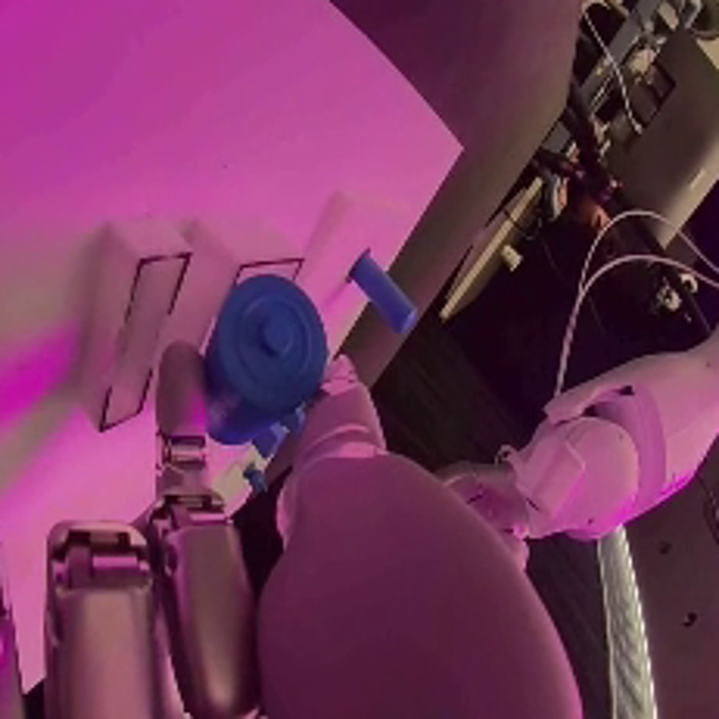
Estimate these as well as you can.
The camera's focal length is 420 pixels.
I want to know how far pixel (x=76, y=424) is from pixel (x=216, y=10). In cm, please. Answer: 10.9
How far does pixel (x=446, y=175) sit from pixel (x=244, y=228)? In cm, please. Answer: 22.8
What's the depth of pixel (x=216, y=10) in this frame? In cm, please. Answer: 8.2
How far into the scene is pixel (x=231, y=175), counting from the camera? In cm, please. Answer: 12.0
